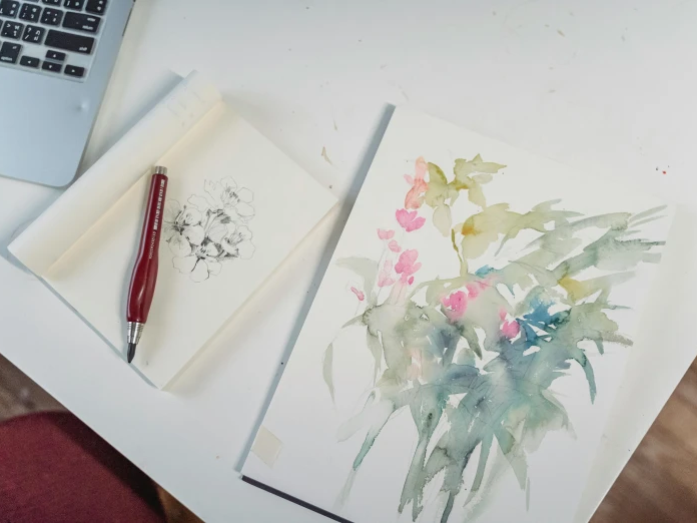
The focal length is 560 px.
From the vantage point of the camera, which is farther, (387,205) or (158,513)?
(158,513)

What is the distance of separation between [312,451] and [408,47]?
0.39 meters

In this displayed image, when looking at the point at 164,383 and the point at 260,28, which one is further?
the point at 260,28

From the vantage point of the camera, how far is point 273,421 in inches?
18.5

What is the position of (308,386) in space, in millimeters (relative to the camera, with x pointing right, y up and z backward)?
(-34, -107, -476)

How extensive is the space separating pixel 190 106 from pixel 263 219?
4.7 inches

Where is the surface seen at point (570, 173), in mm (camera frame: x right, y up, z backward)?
(205, 81, -514)

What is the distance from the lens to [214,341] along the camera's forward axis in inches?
19.3

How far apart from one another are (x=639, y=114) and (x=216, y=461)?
51cm

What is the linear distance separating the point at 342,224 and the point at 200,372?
184 mm

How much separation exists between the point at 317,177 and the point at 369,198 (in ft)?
0.18

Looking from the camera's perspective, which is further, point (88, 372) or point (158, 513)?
point (158, 513)

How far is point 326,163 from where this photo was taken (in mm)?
531

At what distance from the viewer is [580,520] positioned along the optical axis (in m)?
0.46

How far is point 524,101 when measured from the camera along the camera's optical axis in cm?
54

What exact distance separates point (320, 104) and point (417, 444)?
33 cm

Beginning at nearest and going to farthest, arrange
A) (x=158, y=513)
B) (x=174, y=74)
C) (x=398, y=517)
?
1. (x=398, y=517)
2. (x=174, y=74)
3. (x=158, y=513)

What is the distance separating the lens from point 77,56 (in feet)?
1.75

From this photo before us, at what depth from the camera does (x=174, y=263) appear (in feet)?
1.60

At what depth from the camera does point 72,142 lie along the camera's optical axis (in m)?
0.52

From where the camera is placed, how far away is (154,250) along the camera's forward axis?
18.7 inches

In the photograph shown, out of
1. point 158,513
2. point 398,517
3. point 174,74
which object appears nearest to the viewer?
point 398,517

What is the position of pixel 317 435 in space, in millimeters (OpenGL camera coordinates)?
(-26, -146, -468)
